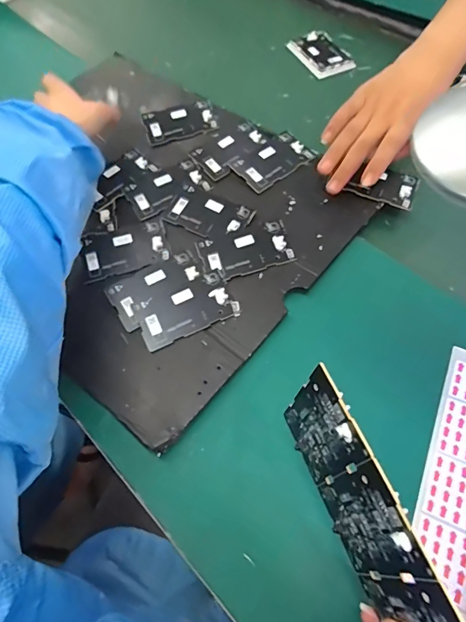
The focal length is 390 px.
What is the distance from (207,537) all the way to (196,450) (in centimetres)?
6.7

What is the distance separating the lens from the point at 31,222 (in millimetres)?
298

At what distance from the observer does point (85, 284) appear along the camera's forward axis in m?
0.428

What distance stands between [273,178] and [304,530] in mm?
378

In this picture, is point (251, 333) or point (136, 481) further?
point (251, 333)

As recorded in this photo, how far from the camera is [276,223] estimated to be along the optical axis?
1.450 ft

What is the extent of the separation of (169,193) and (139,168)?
0.064m

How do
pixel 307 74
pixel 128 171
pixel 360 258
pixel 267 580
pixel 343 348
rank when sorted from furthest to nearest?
pixel 307 74
pixel 128 171
pixel 360 258
pixel 343 348
pixel 267 580

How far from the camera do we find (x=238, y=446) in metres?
0.347

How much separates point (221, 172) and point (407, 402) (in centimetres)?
34.0

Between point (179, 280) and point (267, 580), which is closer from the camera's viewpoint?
point (267, 580)

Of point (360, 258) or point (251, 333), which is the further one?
point (360, 258)

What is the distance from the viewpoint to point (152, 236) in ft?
1.477

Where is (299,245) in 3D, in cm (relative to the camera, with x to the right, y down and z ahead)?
(7.3, -7.2, 43.3)

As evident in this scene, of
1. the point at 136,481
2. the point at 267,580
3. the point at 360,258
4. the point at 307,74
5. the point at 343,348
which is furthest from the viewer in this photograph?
the point at 307,74

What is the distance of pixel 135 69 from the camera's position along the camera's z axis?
2.054 feet

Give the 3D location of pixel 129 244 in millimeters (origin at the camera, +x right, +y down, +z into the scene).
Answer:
(-117, -75, 446)

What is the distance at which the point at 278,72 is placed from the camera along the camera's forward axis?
2.043 feet

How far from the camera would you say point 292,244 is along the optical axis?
1.420ft

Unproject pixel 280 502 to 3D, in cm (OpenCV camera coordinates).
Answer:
(3.9, 15.6, 32.2)

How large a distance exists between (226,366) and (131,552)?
0.271 metres

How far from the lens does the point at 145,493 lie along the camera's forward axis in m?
0.333

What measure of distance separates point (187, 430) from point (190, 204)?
0.259 meters
